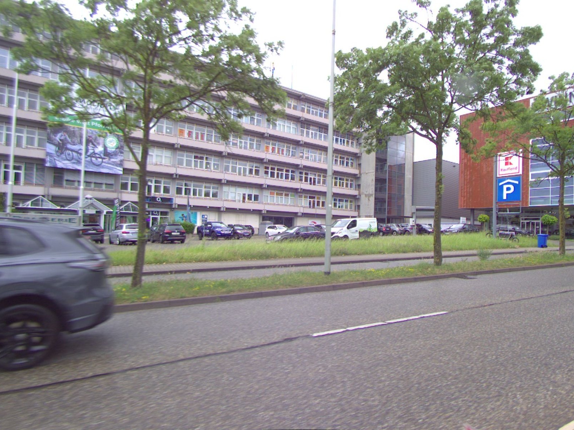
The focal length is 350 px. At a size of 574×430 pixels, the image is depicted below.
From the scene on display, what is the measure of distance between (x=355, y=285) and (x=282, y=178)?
54500 millimetres

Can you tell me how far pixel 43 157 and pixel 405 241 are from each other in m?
44.3

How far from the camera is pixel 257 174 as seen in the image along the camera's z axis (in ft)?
203

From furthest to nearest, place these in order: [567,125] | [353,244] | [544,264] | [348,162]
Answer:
1. [348,162]
2. [353,244]
3. [567,125]
4. [544,264]

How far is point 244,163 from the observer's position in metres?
63.9

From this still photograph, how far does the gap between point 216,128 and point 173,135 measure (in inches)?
1836

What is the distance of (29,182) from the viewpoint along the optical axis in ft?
145

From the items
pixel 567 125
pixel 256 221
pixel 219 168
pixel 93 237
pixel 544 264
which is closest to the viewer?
pixel 93 237

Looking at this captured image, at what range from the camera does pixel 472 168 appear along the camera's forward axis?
164 feet

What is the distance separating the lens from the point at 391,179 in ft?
241

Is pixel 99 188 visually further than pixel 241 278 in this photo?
Yes

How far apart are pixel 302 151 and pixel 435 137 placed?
55.4m

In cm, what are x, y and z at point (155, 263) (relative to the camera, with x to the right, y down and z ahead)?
(-172, 62, 470)

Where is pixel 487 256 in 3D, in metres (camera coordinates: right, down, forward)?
(9.02, 1.80, 15.46)

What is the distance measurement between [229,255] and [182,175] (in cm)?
4069

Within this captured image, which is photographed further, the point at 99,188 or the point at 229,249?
the point at 99,188

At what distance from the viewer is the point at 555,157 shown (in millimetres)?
16844

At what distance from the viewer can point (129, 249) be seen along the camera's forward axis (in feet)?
15.2

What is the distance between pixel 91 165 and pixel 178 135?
40.2ft

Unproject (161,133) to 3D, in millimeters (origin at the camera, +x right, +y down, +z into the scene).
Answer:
(-17968, -11188, 51703)

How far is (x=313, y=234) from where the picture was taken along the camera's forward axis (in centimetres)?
2108

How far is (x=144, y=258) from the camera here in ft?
15.4

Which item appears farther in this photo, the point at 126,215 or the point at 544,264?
the point at 126,215
